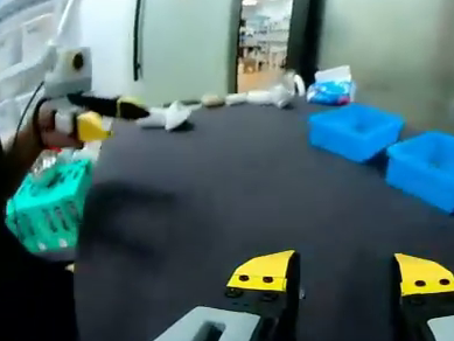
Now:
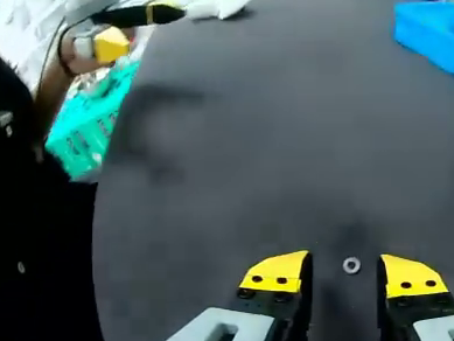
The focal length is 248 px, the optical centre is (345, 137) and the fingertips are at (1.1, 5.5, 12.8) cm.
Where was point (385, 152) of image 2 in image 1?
[311, 224]
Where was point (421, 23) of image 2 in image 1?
[331, 128]
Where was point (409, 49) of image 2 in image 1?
[323, 150]
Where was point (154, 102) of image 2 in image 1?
[121, 198]
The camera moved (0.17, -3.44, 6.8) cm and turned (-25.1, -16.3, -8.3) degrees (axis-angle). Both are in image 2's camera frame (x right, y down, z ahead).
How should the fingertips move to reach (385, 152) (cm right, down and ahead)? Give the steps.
In image 1: (311, 224)
Lens distortion: too large to triangulate
Depth: about 19.6 cm
Right of the camera = (x - centre x) * depth / focal length = (385 - 345) * 19.6 / 248 = 3.2 cm
Down from the camera = (y - centre y) * depth / focal length = (152 - 137) * 19.6 / 248 = 1.2 cm
Offset = (right, down, depth) - fingertips = (3.2, 1.2, 19.6) - (1.1, 5.5, 12.8) = (2.1, -4.3, 6.8) cm
Would closing now pinch that exact spot? no
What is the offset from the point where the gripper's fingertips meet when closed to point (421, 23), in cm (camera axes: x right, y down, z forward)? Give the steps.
In image 1: (331, 128)
Lens distortion: too large to triangulate
Depth: about 27.9 cm
Right of the camera: about 9.6 cm
Down from the camera: about -14.4 cm
Offset = (right, down, depth) - fingertips = (9.6, -14.4, 27.9) - (1.1, 5.5, 12.8) = (8.5, -19.9, 15.1) cm
Would closing now pinch that exact spot? no
